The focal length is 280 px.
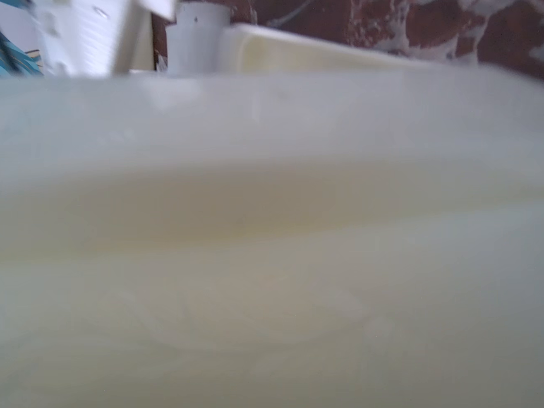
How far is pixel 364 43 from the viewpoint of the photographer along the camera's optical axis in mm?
171

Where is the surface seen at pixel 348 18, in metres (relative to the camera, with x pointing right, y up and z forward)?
(0.044, 0.103, 0.173)

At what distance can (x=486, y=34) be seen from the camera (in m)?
0.141

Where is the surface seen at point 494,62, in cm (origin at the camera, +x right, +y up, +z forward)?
(10.0, 6.0, 14.2)

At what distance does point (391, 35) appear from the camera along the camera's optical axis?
0.533 feet

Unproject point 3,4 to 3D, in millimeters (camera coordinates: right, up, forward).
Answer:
(-466, 323, 425)

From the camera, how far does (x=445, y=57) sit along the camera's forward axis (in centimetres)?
15.1

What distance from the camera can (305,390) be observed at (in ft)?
0.216

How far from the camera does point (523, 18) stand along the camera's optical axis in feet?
0.438

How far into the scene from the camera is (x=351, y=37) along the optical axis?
0.174m

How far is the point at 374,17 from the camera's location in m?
0.165

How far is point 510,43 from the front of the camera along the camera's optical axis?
5.42 inches
